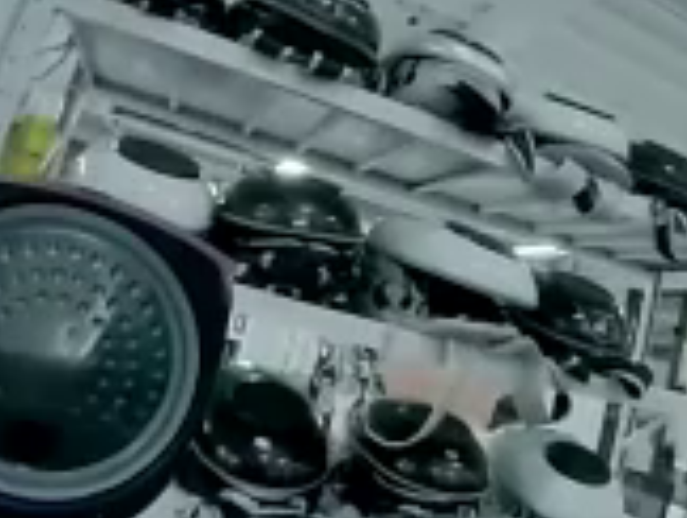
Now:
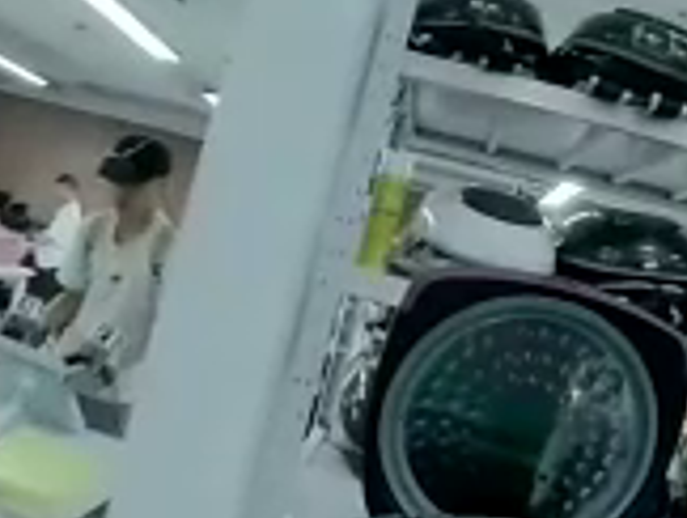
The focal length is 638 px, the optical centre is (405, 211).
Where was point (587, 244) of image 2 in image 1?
[245, 201]
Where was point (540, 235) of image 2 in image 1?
[198, 189]
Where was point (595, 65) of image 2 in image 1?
[261, 20]
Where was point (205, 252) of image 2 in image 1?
out of view
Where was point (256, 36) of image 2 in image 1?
out of view
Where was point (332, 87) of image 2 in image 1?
out of view
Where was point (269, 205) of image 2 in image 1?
out of view
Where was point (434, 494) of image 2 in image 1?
out of view
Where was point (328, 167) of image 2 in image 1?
out of view
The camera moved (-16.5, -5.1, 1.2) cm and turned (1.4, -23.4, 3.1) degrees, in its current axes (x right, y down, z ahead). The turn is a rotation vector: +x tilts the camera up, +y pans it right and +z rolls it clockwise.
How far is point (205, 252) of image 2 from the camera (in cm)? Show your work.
In image 1: out of view, so can't triangulate
Depth ≈ 104.7 cm
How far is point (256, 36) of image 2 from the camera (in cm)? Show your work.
In image 1: out of view, so can't triangulate
Depth ≈ 109.5 cm
